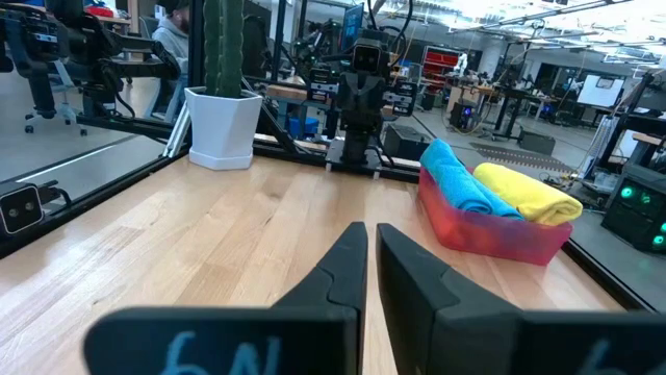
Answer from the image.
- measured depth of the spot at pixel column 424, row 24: 4.67 meters
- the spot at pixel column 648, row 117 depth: 3.38 meters
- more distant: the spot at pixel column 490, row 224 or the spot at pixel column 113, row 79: The spot at pixel column 113, row 79
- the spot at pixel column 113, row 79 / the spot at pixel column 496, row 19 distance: 5.08 meters
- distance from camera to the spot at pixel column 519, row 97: 4.76 meters
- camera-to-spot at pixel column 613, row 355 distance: 0.03 meters
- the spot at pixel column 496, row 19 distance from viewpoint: 4.52 meters
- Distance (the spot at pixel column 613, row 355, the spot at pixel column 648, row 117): 4.65 meters
